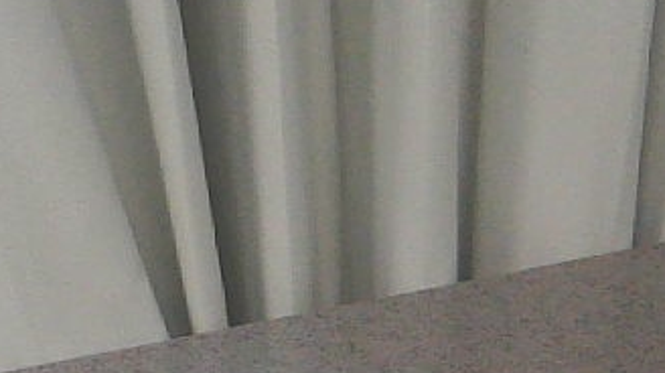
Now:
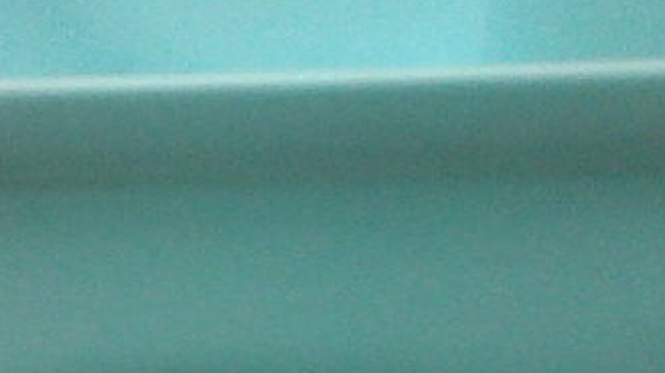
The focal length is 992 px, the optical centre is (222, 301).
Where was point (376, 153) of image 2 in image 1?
out of view
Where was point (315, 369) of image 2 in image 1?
out of view
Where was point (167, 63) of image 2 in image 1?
out of view
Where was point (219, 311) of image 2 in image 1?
out of view
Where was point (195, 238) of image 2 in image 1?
out of view
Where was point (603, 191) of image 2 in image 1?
out of view
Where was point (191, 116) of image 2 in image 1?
out of view
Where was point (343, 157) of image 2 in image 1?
out of view
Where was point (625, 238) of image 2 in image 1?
out of view
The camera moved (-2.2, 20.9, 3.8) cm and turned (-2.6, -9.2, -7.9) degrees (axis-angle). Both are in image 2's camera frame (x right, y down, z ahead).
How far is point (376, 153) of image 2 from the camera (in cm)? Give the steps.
In image 1: out of view, so can't triangulate
Estimated depth: about 12.8 cm
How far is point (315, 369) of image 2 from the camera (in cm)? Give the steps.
In image 1: out of view, so can't triangulate
Estimated depth: about 14.8 cm
